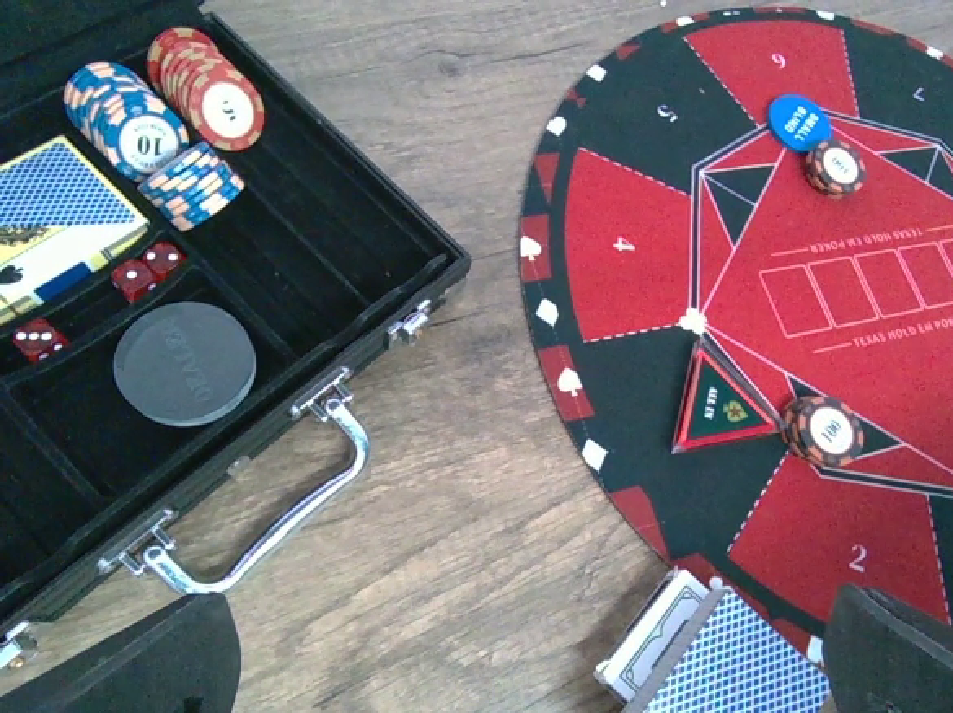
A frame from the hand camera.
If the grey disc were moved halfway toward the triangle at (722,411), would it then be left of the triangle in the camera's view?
yes
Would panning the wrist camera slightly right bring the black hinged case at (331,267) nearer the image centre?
no
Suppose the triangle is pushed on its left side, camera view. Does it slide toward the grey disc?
no
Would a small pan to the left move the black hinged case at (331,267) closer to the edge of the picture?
no
